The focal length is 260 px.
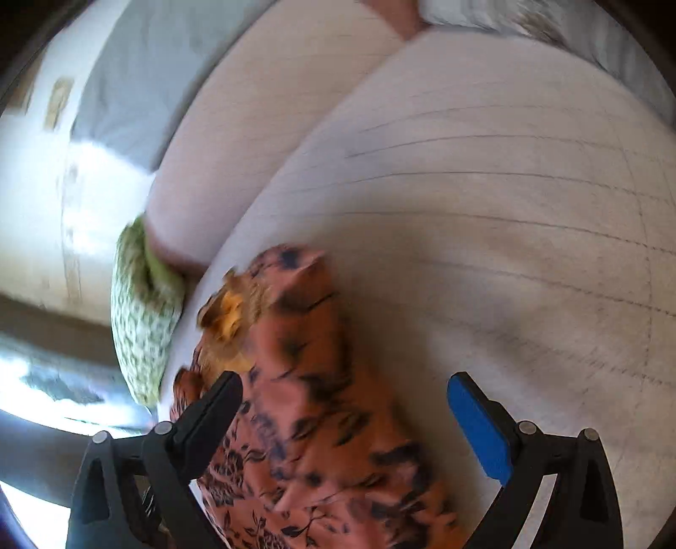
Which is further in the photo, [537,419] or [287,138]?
[287,138]

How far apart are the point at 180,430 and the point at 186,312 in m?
0.605

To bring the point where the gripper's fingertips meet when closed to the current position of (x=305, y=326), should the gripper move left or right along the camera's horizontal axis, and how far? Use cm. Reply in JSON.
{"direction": "left", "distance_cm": 2.4}

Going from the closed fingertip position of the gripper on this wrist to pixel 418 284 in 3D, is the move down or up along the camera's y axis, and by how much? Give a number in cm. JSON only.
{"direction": "up", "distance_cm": 4.4}

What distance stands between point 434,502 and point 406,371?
3.28 inches

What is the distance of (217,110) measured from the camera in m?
0.325

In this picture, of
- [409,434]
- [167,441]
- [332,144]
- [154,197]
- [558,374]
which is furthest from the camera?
[154,197]

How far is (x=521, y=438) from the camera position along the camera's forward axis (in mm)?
57

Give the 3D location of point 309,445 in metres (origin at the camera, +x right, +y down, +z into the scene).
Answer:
(-0.019, 0.087, 0.134)

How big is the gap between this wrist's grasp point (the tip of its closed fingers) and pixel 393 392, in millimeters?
43

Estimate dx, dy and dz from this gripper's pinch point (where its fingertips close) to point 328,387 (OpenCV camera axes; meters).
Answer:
(-0.009, 0.016, 0.017)

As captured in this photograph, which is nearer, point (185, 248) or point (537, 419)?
point (537, 419)

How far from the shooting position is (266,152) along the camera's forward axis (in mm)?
381

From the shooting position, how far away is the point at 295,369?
14.7 cm

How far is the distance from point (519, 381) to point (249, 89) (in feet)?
1.610

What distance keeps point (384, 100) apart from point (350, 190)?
0.433 feet

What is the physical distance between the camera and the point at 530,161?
4.46 inches

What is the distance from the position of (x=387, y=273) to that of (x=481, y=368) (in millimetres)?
89

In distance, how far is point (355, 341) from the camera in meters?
0.180

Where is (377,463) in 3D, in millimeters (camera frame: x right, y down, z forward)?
(20, 93, 123)

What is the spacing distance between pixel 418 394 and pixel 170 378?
0.694 m

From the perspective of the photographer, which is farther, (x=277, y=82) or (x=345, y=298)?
(x=277, y=82)

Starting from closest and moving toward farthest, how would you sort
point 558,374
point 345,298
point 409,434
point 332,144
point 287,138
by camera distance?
1. point 558,374
2. point 409,434
3. point 345,298
4. point 332,144
5. point 287,138

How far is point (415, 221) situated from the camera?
16.9cm

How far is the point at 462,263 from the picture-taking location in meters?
0.138

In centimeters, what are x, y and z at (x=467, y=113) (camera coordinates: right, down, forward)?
(10.1, -14.7, 15.1)

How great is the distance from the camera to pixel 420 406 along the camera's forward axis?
13.5 cm
